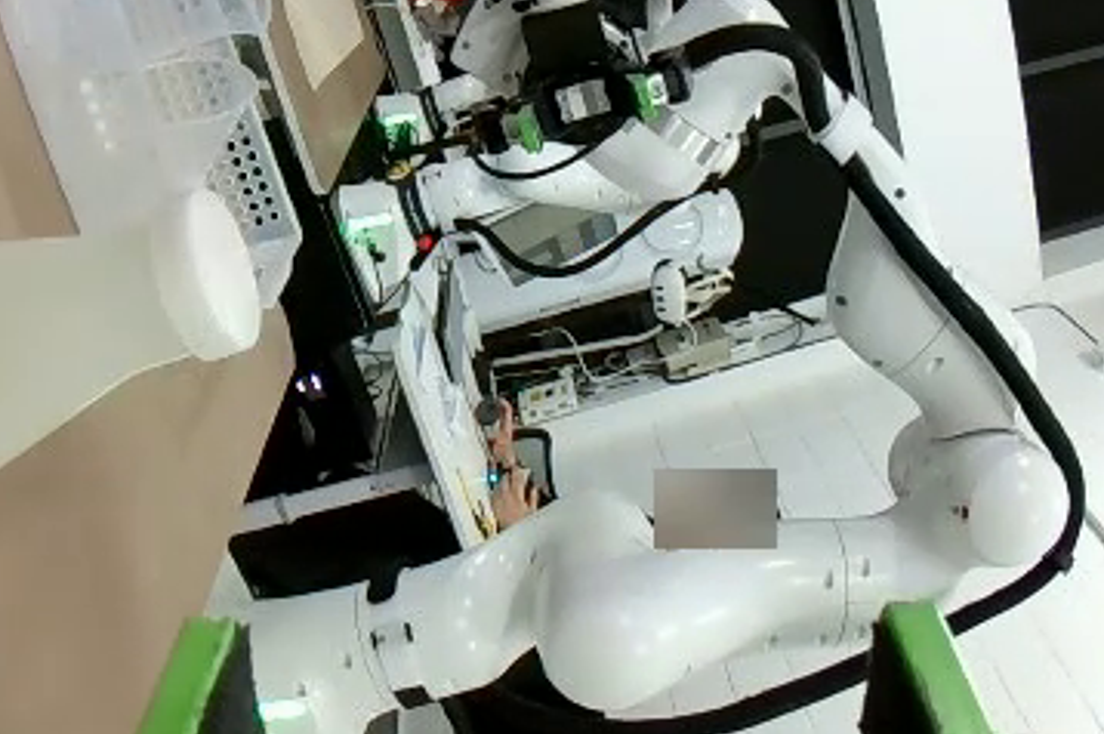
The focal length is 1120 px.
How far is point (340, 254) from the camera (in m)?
1.847
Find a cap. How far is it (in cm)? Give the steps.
Location: (198, 254)
Endpoints: (186, 197), (222, 356)
Apparent span = √((222 − 186)² + (356 − 197)²) = 163 px
Real span ≈ 4.9 cm
Depth = focal length × real span ÷ apparent span = 1120 × 4.9 ÷ 163 = 33.7 cm
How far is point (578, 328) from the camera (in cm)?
517.4
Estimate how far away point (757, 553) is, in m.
0.860
